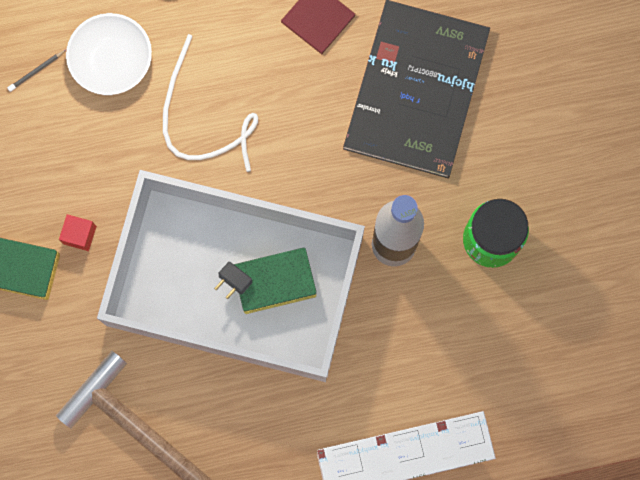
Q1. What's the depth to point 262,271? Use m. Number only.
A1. 1.76

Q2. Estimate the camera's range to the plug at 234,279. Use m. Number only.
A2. 1.74

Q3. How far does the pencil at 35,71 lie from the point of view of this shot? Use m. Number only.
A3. 1.84

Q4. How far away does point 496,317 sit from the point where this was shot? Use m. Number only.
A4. 1.78

